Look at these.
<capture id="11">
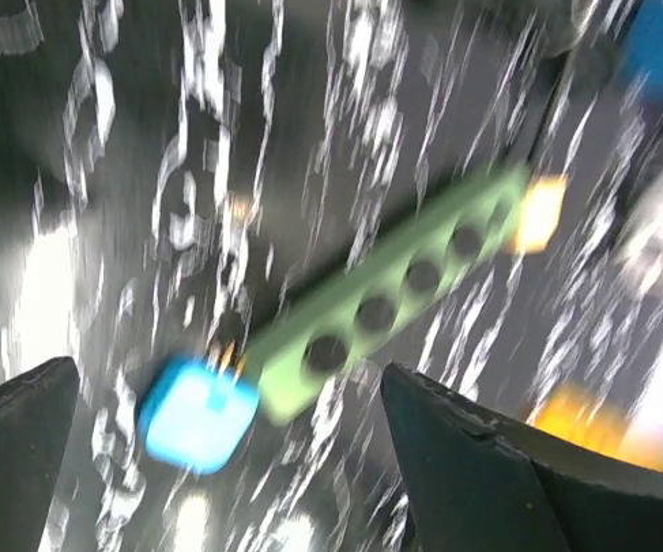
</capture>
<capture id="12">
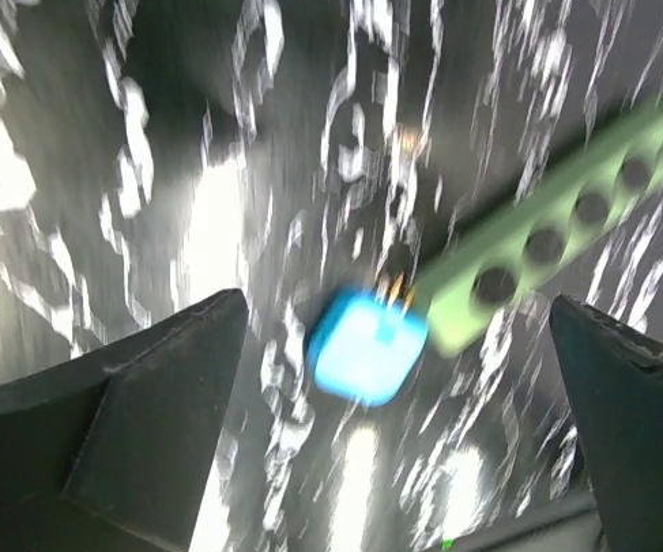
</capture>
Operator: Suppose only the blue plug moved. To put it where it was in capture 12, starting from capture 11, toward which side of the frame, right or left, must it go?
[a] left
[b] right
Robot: [b]
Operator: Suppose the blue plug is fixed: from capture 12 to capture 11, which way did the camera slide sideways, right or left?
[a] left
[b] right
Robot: [b]
